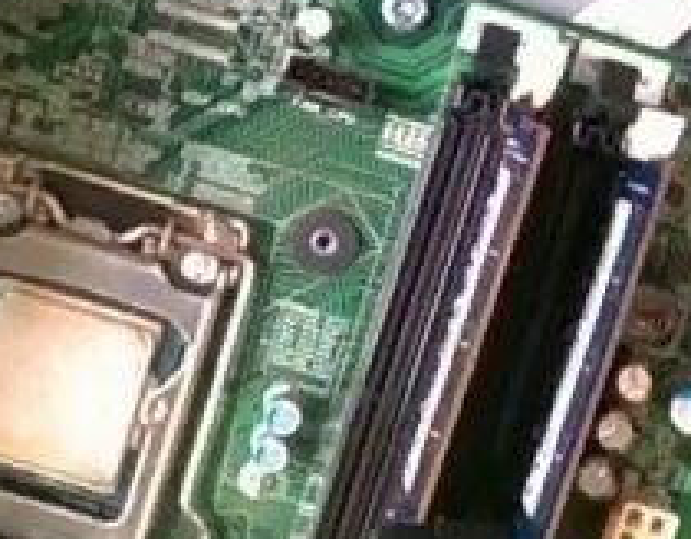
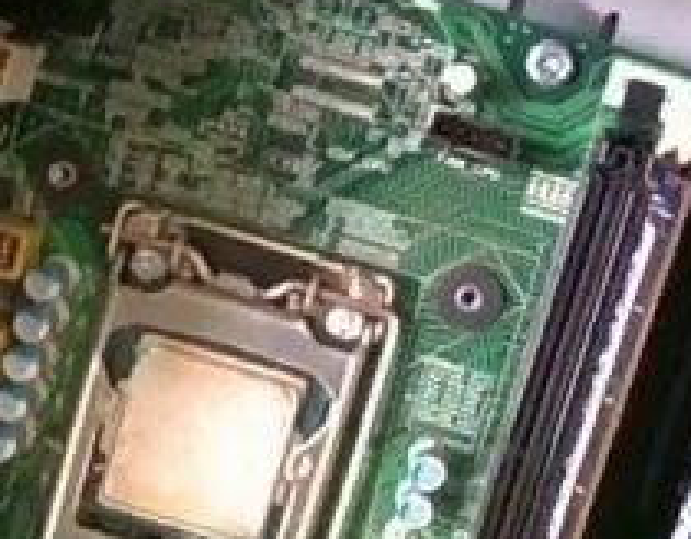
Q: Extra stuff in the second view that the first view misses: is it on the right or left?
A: left
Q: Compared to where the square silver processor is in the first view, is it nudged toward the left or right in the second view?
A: right
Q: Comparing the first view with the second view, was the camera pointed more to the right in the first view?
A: yes
